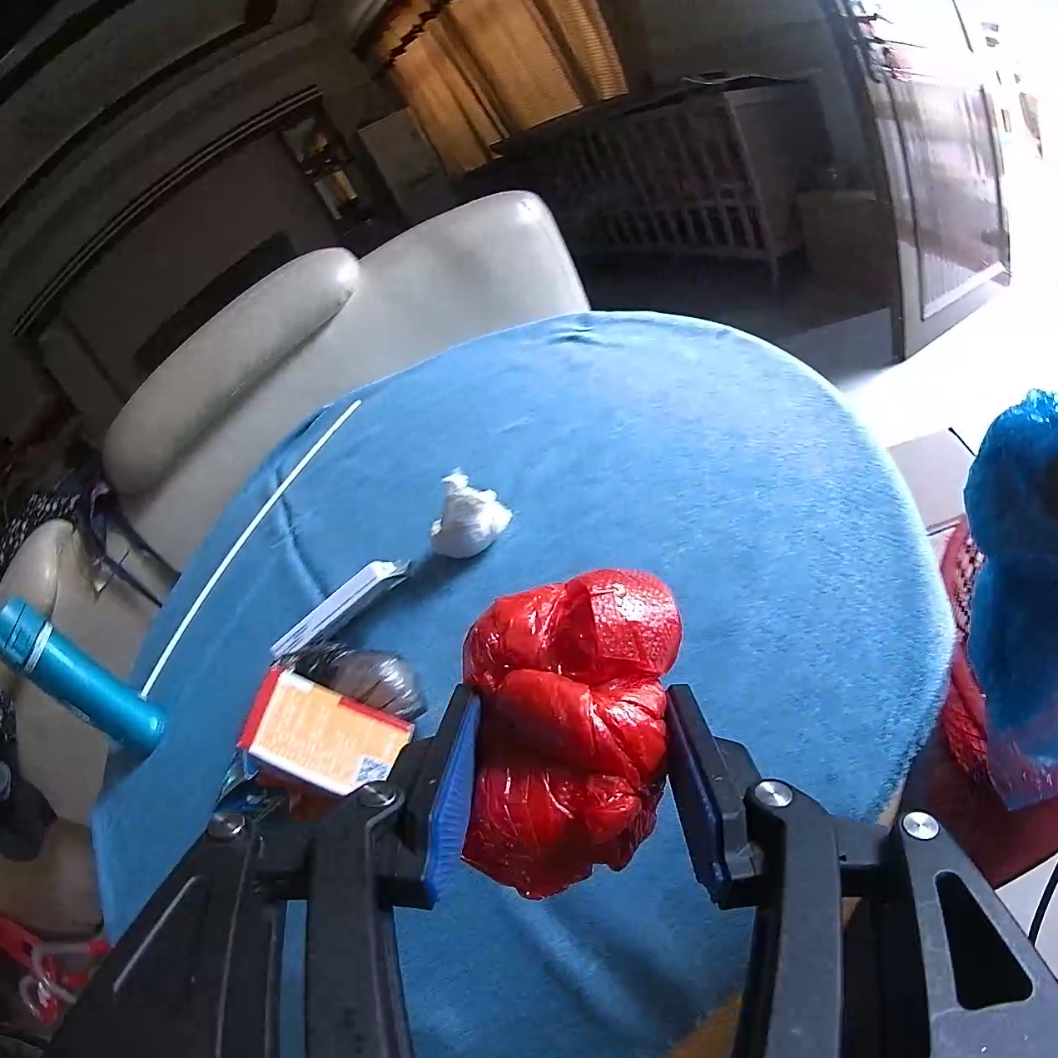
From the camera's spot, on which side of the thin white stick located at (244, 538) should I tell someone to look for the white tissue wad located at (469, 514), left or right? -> Right
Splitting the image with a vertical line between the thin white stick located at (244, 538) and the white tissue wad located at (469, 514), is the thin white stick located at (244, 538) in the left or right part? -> Left
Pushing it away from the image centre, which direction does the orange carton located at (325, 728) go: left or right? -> Left
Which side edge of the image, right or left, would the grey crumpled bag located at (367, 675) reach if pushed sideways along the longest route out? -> Right
